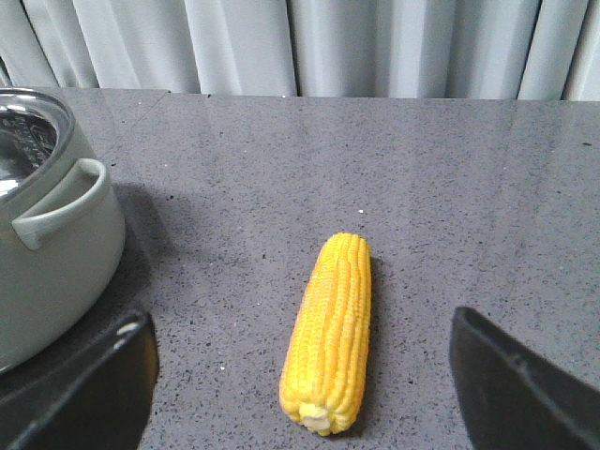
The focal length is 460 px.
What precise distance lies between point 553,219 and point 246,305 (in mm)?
285

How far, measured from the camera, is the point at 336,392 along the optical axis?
26.3cm

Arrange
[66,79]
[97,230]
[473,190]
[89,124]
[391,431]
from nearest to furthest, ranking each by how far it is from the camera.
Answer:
[391,431] → [97,230] → [473,190] → [89,124] → [66,79]

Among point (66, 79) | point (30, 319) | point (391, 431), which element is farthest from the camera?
point (66, 79)

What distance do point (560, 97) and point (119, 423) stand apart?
65.8cm

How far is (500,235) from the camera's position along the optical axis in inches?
16.13

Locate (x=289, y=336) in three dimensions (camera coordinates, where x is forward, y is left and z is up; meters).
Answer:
(0.347, 0.011, -0.091)

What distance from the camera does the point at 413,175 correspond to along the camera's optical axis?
0.490 meters

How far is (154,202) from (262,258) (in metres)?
0.156

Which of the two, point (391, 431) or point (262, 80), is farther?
point (262, 80)

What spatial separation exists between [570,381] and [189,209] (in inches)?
17.11

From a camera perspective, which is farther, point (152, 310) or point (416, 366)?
point (152, 310)

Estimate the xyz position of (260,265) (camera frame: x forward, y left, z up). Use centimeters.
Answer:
(40.7, 3.9, -4.5)

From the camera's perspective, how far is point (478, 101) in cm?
60.3

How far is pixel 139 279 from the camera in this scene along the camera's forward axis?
16.06 inches

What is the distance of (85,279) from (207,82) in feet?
1.402

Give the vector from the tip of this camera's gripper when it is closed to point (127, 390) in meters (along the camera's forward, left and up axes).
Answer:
(-0.018, 0.039, -0.006)

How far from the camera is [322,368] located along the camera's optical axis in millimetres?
271

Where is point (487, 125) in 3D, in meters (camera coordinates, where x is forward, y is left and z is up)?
(0.555, -0.222, 0.108)

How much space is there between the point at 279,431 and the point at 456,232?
232 mm

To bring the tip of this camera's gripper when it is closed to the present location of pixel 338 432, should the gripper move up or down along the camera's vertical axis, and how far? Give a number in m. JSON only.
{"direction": "down", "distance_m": 0.104}

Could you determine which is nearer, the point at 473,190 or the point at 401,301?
the point at 401,301

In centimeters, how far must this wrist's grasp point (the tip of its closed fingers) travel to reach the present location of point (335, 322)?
18.2

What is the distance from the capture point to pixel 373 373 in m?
0.318

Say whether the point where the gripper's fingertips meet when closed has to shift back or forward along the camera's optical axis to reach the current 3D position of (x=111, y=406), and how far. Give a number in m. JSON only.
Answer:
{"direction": "back", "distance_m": 0.024}

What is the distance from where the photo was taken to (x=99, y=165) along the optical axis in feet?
1.076

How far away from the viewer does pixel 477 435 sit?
0.334 ft
